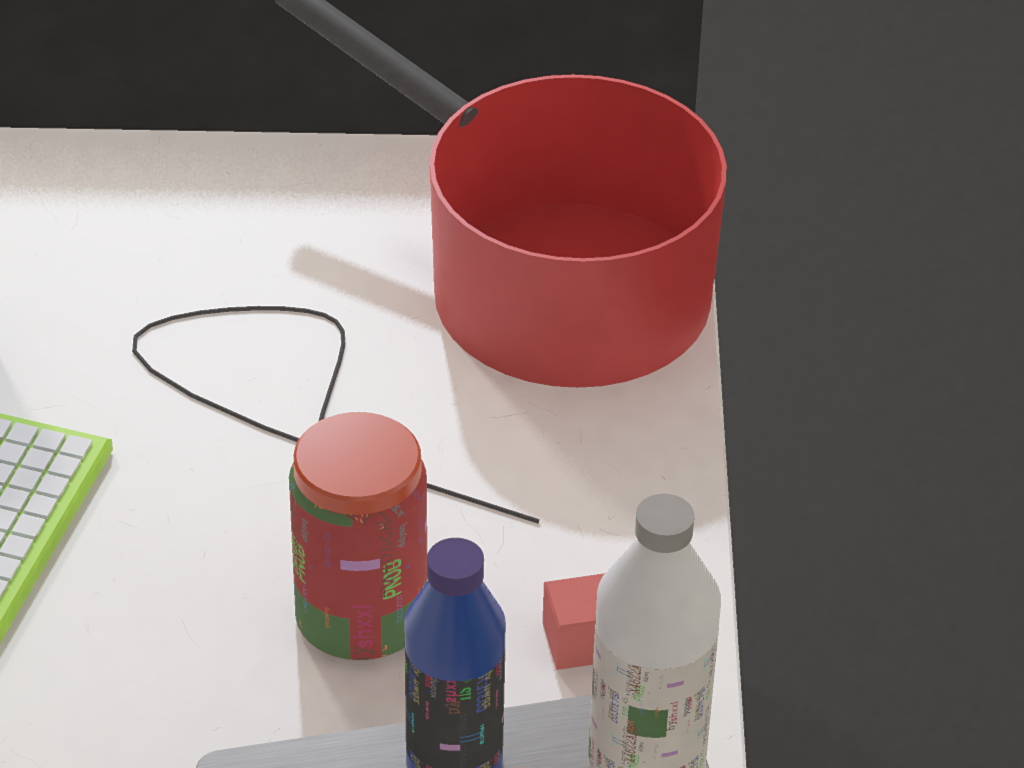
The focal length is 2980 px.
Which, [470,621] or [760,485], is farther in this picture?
[760,485]

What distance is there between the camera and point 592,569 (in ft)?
6.201

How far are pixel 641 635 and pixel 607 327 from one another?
462mm

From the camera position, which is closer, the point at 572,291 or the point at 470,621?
the point at 470,621

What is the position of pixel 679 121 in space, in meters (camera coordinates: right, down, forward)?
(0.116, -0.182, 2.063)

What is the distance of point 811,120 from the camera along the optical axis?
11.726 ft

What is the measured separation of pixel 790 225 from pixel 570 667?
65.62 inches

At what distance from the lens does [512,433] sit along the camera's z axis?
1.980 meters

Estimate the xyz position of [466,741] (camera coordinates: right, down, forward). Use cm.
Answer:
(-2.5, 19.4, 161.9)

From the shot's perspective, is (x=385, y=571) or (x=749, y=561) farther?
(x=749, y=561)

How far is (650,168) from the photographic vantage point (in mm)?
2108

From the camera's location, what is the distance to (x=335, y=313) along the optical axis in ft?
6.773

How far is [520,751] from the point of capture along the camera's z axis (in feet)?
5.500

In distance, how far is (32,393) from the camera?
200.0 centimetres

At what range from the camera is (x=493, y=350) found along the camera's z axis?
6.606 feet

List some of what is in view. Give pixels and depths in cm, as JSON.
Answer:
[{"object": "bottle", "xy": [455, 664], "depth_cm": 157.5}, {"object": "pot", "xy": [561, 201], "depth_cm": 214.9}]

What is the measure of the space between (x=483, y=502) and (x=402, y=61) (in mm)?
338

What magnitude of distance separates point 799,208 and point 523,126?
1.395 meters
